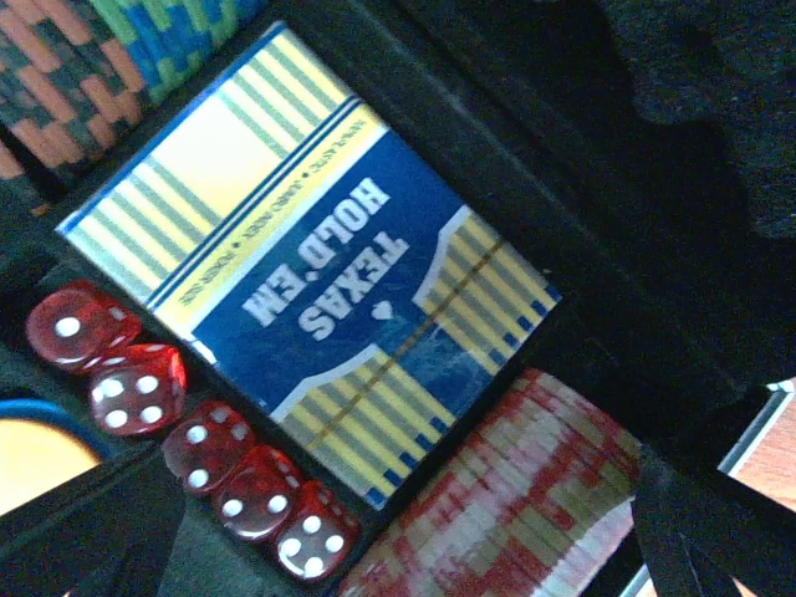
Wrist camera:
From the jaws, how far left or right is the blue-yellow card deck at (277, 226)? I need it in cm. Digits only. Positive means right.
-2.8
What's the approach distance from the fingertips to the blue-yellow card deck? I need it in cm. Digits only.
2.9
What's the approach-axis offset to the red die at (78, 322) from the fingertips? I need it in cm. Digits only.
2.0
How far left or right of the fingertips is the red die at (78, 322)? I need it in cm. Digits only. Use signs: + is right.
-7.1
How far up or down in the gripper frame must the TCP shift to be aligned with the red die at (78, 322)? I need it in cm. Digits only. Use signs: + is up.
+2.1
